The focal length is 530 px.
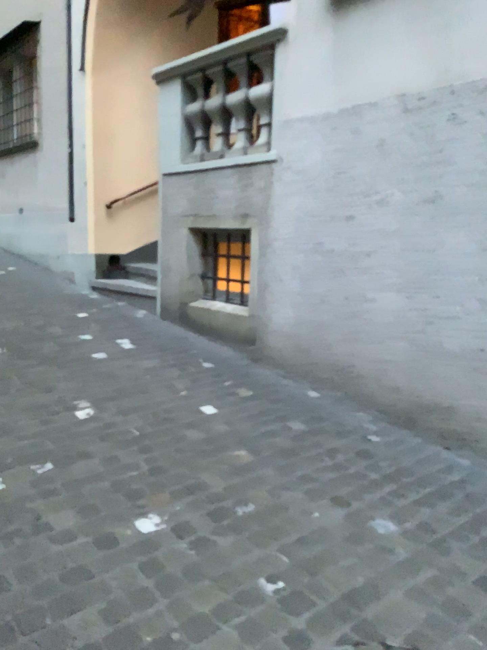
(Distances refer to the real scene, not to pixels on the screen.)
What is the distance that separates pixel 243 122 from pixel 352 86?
1095mm

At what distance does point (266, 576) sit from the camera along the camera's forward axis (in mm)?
1928

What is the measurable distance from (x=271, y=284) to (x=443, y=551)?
2319 millimetres

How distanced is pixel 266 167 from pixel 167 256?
1428 mm

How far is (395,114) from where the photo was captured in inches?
125

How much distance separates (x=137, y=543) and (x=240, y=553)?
0.40 m

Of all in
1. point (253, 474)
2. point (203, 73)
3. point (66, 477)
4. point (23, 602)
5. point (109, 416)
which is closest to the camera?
point (23, 602)

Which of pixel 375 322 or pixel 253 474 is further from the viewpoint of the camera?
pixel 375 322

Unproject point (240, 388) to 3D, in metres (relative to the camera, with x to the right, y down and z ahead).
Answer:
(-0.01, 0.49, 3.68)

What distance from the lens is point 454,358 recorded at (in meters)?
3.02

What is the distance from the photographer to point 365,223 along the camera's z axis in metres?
3.40

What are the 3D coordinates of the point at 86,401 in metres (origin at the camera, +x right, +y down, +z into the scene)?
(-0.96, 0.51, 3.24)

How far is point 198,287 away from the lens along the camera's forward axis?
4918 millimetres

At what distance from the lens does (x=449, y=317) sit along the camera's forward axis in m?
3.03

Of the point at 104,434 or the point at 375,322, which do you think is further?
the point at 375,322

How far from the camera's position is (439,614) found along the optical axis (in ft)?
6.00

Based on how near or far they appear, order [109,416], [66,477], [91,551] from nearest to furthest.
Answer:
1. [91,551]
2. [66,477]
3. [109,416]

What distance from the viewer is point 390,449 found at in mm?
3008

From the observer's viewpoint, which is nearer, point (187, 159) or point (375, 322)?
point (375, 322)

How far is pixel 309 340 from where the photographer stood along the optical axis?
12.5 ft

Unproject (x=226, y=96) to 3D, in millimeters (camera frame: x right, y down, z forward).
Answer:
(-139, -1826, 4371)

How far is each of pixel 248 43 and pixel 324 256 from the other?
1.80 metres

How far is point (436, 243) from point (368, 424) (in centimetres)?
117
